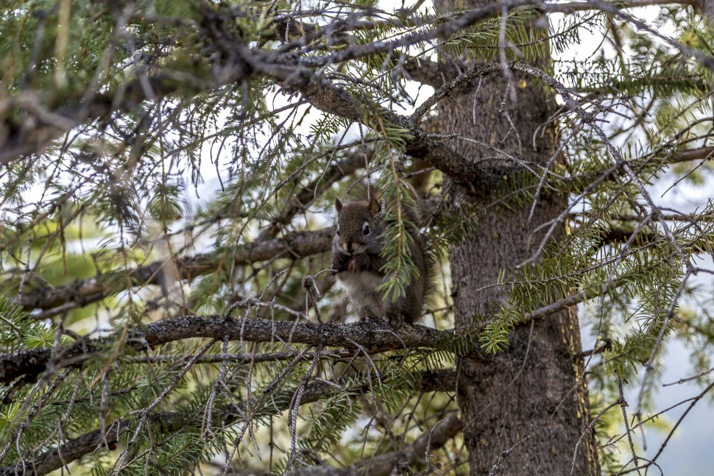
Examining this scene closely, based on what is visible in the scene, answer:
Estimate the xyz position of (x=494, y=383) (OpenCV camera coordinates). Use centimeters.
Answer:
(50, 53, 466)

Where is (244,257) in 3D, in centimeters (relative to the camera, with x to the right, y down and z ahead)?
(-53, 9, 603)

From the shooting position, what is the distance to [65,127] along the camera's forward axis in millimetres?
1674

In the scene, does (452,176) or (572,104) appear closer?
(572,104)

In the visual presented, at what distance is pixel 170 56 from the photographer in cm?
262

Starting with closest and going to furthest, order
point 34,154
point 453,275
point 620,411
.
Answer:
point 34,154 < point 453,275 < point 620,411

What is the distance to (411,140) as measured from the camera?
381 cm

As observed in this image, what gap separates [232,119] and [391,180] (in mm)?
424

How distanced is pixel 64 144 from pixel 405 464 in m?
1.02

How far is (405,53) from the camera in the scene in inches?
118

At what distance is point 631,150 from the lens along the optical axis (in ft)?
14.6

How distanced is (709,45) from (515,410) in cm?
147

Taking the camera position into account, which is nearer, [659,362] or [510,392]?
[510,392]

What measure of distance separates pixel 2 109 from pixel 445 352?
10.1 feet

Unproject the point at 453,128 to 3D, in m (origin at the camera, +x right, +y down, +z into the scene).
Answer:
(0.40, -0.46, 5.37)

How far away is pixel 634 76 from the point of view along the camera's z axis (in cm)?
441

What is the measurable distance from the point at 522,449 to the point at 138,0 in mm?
2701

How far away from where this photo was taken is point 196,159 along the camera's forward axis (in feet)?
12.0

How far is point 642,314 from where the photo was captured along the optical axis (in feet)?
12.5

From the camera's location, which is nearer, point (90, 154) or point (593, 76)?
point (90, 154)

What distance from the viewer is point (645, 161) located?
3.17 metres

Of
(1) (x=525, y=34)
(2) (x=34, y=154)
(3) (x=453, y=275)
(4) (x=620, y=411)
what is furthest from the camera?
(4) (x=620, y=411)

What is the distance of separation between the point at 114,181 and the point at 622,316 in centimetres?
373
